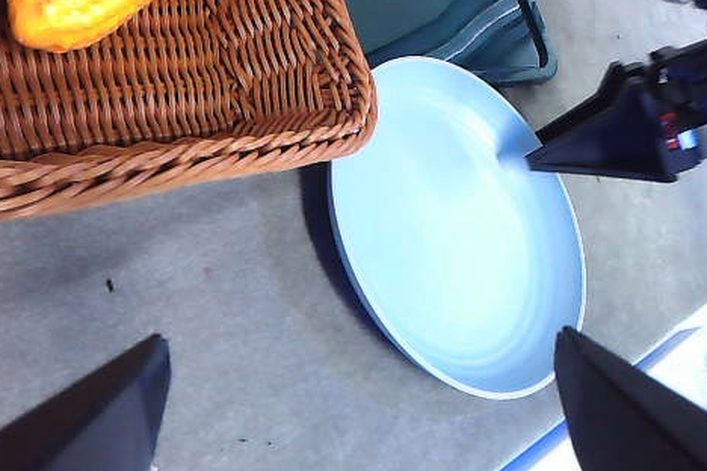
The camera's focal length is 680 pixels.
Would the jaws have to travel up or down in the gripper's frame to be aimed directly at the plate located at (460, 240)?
Shift down.

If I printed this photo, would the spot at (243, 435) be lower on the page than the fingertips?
Yes.

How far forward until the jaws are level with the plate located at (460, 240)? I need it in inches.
That'd be 10.5 inches.

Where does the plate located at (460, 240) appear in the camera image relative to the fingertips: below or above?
The plate located at (460, 240) appears above the fingertips in the camera image.

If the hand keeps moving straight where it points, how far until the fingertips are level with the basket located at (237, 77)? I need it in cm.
The basket located at (237, 77) is 22.4 centimeters ahead.

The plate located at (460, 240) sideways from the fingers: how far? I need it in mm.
56 millimeters right, roughly.

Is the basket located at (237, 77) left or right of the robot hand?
The basket located at (237, 77)? left.

